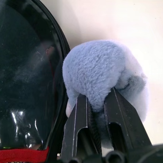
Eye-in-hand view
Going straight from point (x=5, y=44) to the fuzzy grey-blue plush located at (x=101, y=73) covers 10.9 cm.
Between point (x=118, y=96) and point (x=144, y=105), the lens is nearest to point (x=118, y=96).
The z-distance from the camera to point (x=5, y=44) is 13.4 cm.
